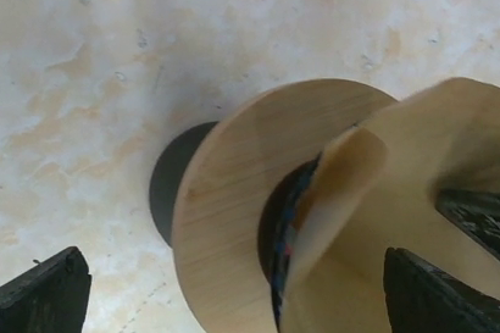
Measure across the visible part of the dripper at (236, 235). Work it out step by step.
Physical size ≈ 9.6 cm
Edge pixels: (202, 328), (294, 82)
Size in the image = √((294 − 202)² + (328 − 82)²) = 263 px
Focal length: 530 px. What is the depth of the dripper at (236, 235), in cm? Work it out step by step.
Distance from the camera = focal length × physical size ÷ size in the image = 530 × 9.6 ÷ 263 = 19.3 cm
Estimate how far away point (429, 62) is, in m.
0.38
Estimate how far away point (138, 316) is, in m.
0.33
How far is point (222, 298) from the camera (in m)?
0.20
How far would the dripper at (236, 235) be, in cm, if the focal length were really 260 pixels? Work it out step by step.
Distance from the camera = focal length × physical size ÷ size in the image = 260 × 9.6 ÷ 263 = 9.5 cm
